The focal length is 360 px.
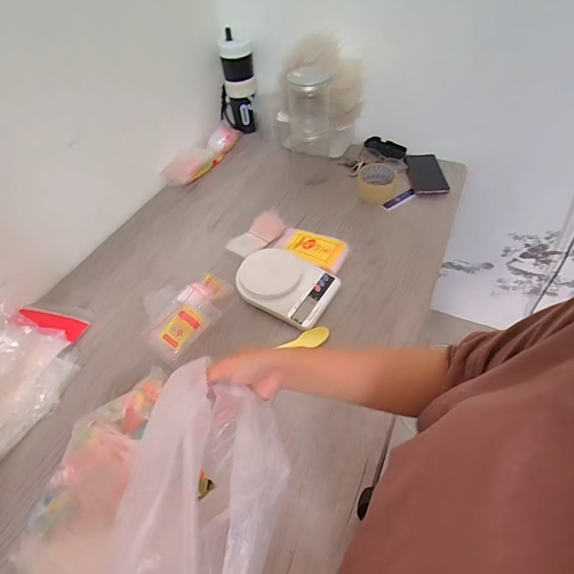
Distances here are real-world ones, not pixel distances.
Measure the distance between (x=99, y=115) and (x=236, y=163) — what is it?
40.7 centimetres

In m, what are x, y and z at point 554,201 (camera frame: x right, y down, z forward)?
(0.677, -0.217, 0.921)

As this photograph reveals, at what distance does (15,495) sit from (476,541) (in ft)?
1.934

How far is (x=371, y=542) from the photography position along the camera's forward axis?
1.006ft

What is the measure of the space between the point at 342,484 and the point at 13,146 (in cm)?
113.9

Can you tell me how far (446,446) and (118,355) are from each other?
58.9cm

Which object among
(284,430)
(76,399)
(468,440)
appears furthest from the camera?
(76,399)

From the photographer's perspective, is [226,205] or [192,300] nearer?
[192,300]

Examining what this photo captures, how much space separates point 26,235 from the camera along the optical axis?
3.591 feet

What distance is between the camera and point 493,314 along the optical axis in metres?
1.324

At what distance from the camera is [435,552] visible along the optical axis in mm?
209

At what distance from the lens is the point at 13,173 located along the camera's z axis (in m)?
1.011

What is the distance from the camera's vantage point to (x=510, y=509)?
187 mm

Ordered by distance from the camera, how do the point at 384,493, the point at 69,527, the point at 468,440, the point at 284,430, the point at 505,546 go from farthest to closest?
the point at 284,430, the point at 69,527, the point at 384,493, the point at 468,440, the point at 505,546

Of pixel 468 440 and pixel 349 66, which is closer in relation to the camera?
pixel 468 440

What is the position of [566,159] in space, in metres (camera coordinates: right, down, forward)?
(0.633, -0.290, 0.826)

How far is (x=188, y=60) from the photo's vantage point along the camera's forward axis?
944 millimetres

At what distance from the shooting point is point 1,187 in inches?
39.78

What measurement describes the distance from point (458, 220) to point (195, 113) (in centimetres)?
83.0

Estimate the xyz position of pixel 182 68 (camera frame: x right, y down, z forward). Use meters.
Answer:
(-0.276, -0.576, 0.959)

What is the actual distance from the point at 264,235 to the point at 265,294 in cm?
17.9

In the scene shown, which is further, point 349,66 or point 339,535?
point 349,66

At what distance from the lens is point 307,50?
0.808 meters
